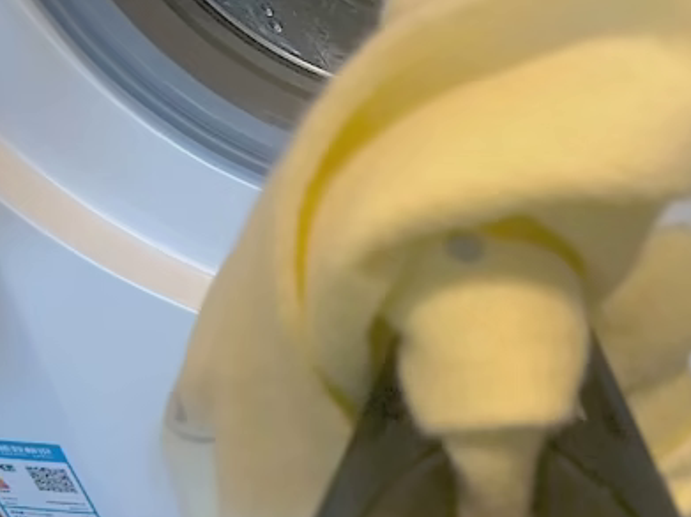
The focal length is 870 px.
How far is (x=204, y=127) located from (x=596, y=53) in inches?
13.14

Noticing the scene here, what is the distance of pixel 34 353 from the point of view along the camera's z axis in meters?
0.487

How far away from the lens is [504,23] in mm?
65

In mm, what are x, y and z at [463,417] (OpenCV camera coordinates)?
(9, 13, 70)

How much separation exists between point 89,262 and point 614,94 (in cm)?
39.2

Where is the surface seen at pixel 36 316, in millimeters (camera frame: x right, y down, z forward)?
(-151, 29, 465)

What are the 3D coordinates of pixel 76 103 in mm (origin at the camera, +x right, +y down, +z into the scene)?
(-113, -66, 388)

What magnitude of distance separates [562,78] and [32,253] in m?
0.403

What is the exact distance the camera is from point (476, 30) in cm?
6.6

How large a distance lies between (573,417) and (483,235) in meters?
0.020

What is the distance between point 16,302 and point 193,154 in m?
0.131

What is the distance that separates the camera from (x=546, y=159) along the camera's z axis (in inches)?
2.46

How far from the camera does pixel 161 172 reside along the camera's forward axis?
1.332 ft

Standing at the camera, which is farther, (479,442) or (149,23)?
(149,23)

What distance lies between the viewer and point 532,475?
0.077 meters

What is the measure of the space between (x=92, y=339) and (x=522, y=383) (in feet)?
1.393

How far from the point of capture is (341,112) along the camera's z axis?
0.075m

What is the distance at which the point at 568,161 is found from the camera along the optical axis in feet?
0.203

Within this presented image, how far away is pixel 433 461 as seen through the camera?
0.075 m
